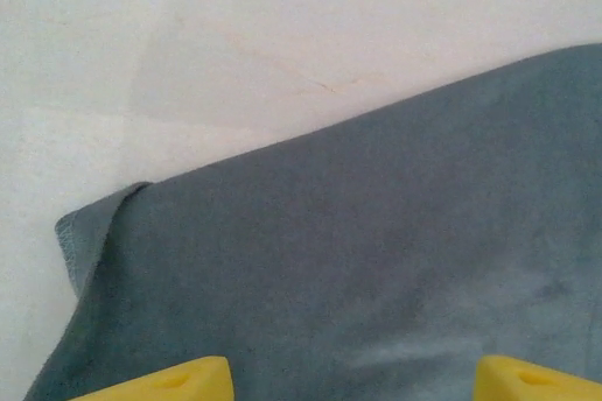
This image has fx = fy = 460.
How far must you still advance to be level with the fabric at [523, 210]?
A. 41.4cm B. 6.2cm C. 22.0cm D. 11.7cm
D.
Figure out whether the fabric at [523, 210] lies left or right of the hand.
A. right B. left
A.
